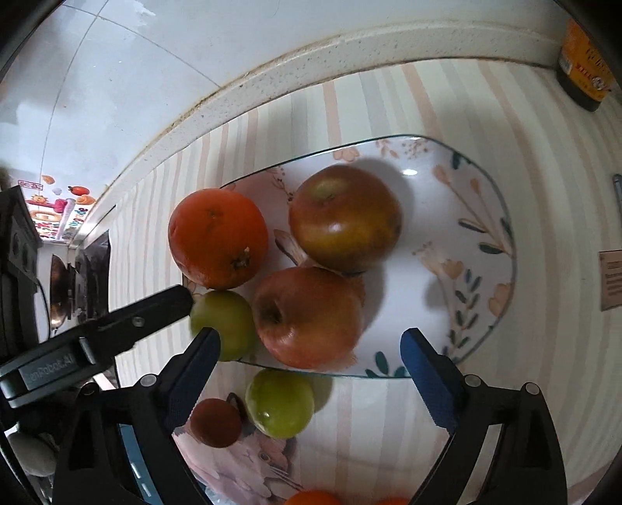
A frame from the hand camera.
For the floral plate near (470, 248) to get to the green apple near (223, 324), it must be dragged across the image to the left.
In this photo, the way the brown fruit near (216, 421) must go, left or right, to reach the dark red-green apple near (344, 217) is right.
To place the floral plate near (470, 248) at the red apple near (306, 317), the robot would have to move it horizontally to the left in the image.
